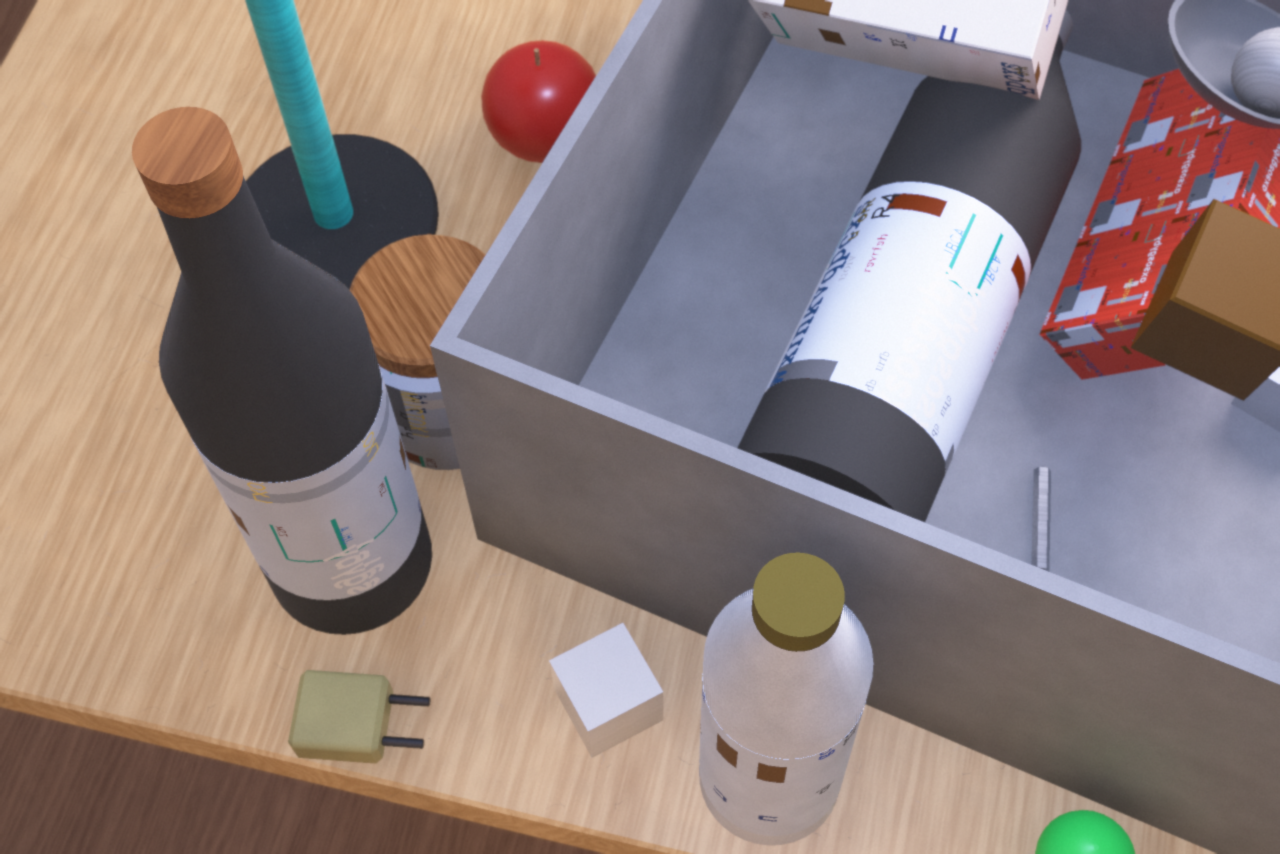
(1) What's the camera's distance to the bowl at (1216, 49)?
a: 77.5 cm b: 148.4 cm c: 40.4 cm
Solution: a
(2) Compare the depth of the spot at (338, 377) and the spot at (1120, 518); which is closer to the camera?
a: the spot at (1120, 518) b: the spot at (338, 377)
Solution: b
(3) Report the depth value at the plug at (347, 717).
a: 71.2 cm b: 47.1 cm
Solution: a
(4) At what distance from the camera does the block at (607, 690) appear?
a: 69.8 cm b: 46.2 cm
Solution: a
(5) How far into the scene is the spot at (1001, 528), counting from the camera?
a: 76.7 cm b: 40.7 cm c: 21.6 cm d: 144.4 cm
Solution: a
